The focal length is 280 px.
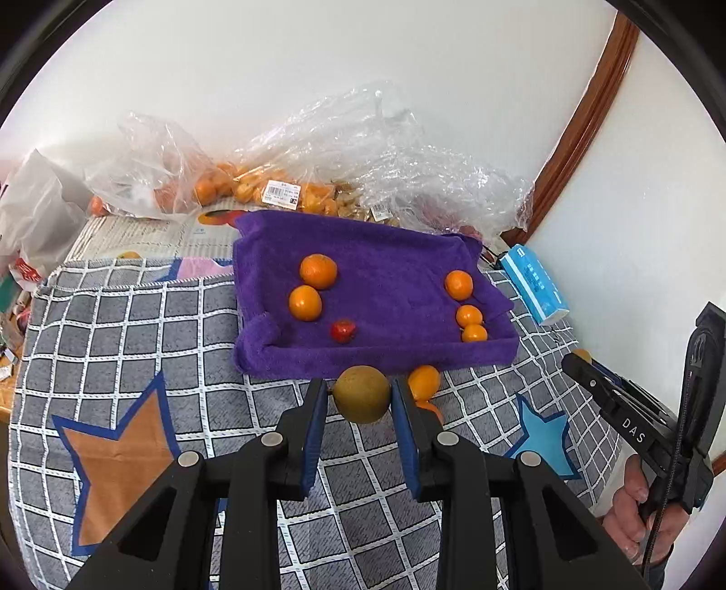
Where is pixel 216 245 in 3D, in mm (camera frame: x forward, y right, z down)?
(304, -171, -85)

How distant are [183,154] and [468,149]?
526mm

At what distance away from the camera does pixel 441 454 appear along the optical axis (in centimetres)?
7.2

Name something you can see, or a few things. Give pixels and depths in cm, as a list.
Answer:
- brownish fruit [362, 394]: 11.4 cm

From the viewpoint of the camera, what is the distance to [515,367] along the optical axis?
1.129 feet

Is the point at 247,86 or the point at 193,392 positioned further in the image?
the point at 247,86

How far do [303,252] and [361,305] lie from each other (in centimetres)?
9.9

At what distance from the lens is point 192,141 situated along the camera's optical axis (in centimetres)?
25.5

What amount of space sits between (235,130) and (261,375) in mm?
388

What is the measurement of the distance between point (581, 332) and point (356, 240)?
1.947ft

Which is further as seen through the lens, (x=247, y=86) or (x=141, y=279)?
(x=247, y=86)

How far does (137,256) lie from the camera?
9.82 inches

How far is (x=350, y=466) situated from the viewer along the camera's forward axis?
0.662 feet

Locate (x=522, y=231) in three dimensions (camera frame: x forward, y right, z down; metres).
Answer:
(0.663, 0.466, -0.237)

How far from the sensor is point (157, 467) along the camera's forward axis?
0.144 m

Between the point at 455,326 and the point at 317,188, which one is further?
the point at 317,188

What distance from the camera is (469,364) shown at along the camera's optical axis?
309mm

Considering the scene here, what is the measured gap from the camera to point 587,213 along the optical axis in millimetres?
481
